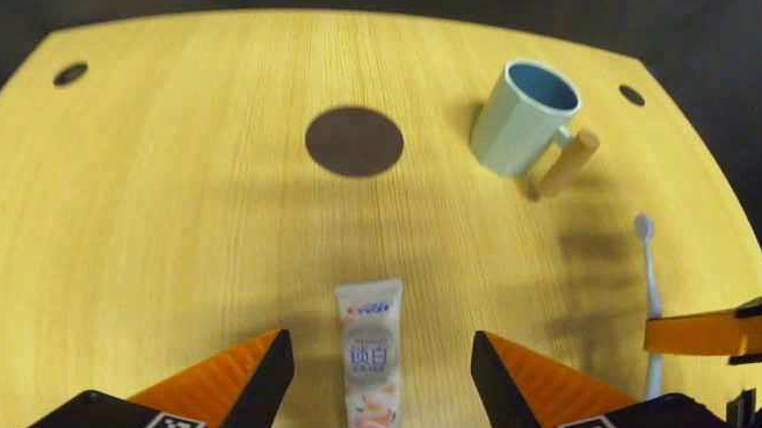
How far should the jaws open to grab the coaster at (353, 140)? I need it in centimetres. 8.7 centimetres
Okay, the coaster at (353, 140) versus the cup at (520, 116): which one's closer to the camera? the cup
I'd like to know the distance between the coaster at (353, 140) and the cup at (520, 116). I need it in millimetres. Just about 143 millimetres.
